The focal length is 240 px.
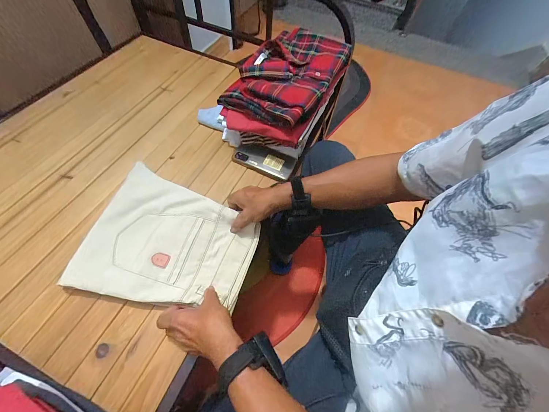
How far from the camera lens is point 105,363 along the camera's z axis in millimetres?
398

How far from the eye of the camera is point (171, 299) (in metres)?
0.428

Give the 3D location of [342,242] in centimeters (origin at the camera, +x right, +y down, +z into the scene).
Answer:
(14.4, 7.8, 51.1)

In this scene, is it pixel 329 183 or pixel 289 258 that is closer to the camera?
pixel 329 183

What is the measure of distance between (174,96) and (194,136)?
241 mm

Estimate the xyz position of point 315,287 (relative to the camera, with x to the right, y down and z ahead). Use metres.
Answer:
(0.146, 0.291, 0.861)

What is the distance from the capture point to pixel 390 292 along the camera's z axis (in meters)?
0.280

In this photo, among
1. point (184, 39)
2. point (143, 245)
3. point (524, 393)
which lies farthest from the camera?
point (184, 39)

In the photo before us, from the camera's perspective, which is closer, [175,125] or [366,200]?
[366,200]

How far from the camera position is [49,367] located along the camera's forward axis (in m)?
0.387

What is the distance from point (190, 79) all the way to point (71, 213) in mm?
584

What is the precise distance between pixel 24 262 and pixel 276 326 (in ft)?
2.091

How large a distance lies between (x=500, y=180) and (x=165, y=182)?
56.5 centimetres

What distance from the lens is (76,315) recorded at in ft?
1.415

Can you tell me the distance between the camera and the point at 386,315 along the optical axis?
0.903ft

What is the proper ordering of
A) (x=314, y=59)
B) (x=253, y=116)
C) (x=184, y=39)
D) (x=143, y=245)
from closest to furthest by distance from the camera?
(x=143, y=245)
(x=253, y=116)
(x=314, y=59)
(x=184, y=39)

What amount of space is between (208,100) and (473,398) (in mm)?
877

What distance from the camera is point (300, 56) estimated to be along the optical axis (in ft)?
2.132

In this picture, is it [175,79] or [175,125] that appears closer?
[175,125]

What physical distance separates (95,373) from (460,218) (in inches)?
21.96

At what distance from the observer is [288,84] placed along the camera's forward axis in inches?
22.61

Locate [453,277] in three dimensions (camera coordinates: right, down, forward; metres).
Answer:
(0.173, 0.069, 0.232)

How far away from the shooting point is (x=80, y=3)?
712 mm
